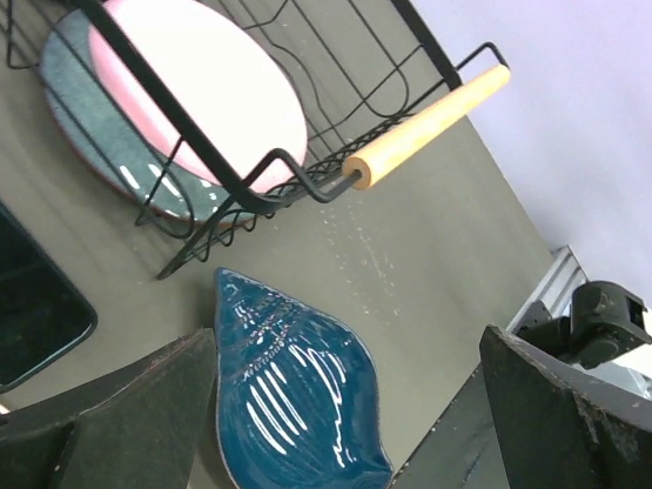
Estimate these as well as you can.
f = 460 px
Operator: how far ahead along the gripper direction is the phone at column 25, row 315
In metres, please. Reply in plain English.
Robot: Projected onto the approach axis, the distance from the fingertips to the phone at column 25, row 315 comes to 0.077m.
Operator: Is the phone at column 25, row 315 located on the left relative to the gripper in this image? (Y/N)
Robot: Y
